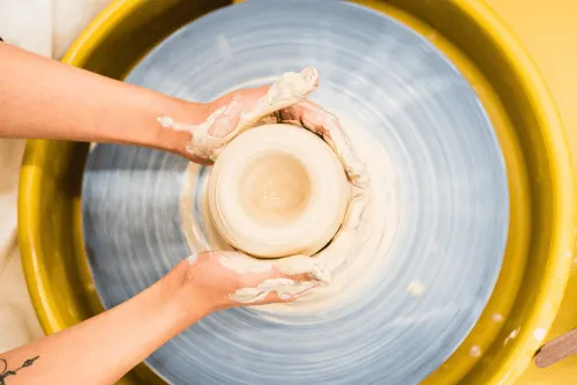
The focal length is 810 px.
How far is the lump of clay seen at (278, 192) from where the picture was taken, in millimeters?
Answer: 694 mm
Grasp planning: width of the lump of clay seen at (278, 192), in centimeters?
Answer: 11.5 cm
